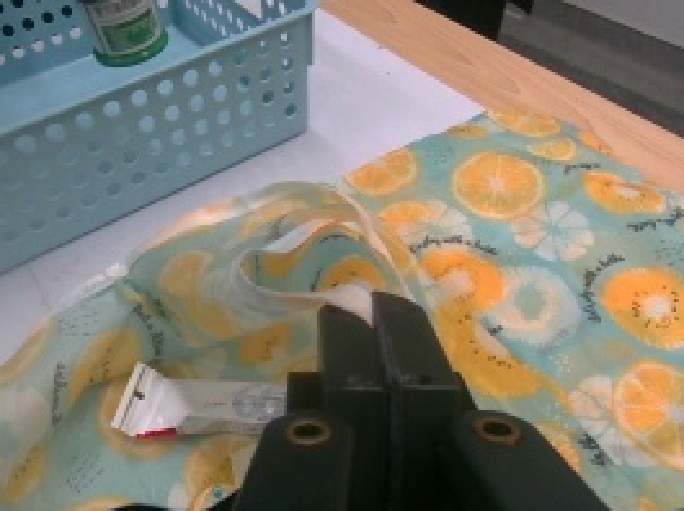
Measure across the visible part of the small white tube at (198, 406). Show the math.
Actual size: about 2.4 cm
Endpoints: (195, 435), (202, 379)
Size in the image = sqrt((202 - 195)^2 + (435 - 379)^2) = 56 px
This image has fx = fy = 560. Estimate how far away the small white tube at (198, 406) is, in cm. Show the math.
Distance = focal length * actual size / size in the image = 560 * 2.4 / 56 = 24.0 cm
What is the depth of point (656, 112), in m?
1.368
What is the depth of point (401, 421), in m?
0.082
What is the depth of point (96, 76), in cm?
42.5
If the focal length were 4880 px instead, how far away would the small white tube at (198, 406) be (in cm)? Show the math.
Distance = focal length * actual size / size in the image = 4880 * 2.4 / 56 = 209.1 cm
